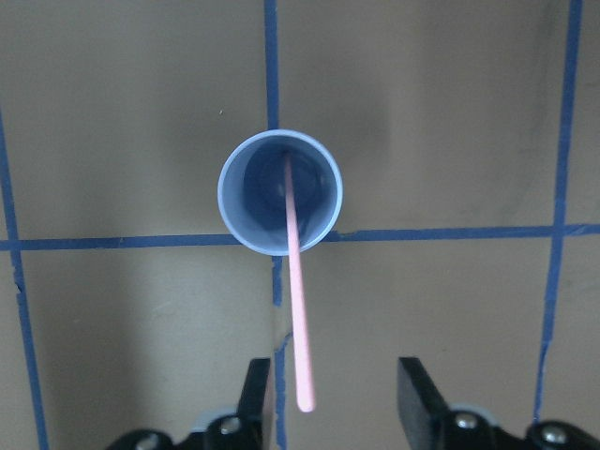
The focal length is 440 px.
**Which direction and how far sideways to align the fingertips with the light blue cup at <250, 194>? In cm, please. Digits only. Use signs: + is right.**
-5

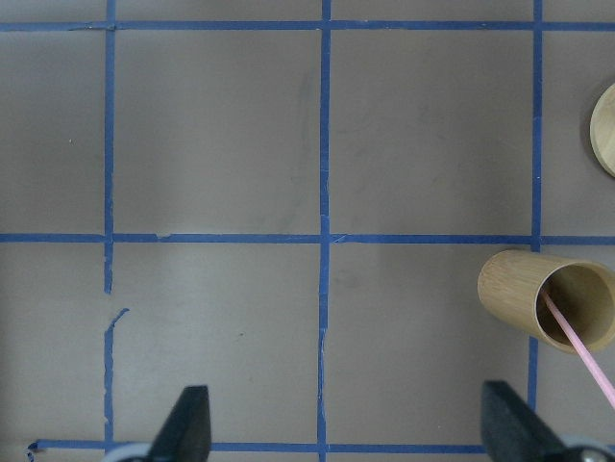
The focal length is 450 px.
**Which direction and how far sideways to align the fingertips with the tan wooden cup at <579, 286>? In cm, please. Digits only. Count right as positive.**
+25

